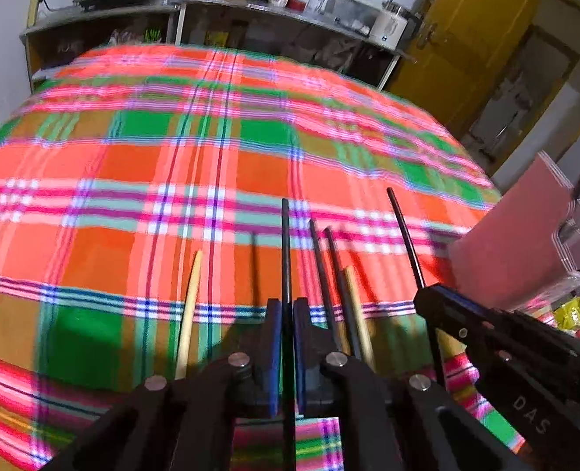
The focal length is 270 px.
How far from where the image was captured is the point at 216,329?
5.33 inches

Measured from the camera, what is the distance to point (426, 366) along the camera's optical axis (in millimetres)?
158

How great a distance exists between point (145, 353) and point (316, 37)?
5.087ft

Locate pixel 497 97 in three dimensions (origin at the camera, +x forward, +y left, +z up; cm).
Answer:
(227.4, -258.2, 170.5)

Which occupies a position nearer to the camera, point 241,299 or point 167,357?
point 167,357

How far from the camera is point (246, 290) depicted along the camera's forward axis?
6.04 inches

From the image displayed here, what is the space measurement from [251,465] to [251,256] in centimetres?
12.3

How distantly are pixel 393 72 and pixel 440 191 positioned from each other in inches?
50.62

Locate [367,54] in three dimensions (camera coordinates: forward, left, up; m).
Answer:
(1.283, -0.462, 1.065)

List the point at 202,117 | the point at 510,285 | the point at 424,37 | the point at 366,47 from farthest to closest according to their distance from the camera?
1. the point at 366,47
2. the point at 424,37
3. the point at 202,117
4. the point at 510,285

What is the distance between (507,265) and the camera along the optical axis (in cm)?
16.5

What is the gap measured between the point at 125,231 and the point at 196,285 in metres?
0.057

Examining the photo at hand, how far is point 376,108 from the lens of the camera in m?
0.396

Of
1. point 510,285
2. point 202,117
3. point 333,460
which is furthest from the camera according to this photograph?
point 202,117

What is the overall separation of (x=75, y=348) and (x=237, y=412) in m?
0.102

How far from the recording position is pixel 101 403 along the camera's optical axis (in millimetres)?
89

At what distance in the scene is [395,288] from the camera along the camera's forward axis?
189 millimetres

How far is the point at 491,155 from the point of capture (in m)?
2.877

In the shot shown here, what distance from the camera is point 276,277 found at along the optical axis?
0.165 meters

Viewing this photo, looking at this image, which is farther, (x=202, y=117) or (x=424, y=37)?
(x=424, y=37)

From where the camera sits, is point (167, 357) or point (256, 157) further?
point (256, 157)

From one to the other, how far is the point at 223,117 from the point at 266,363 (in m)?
0.222

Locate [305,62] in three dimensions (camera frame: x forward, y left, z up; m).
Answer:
(1.276, -0.089, 0.957)
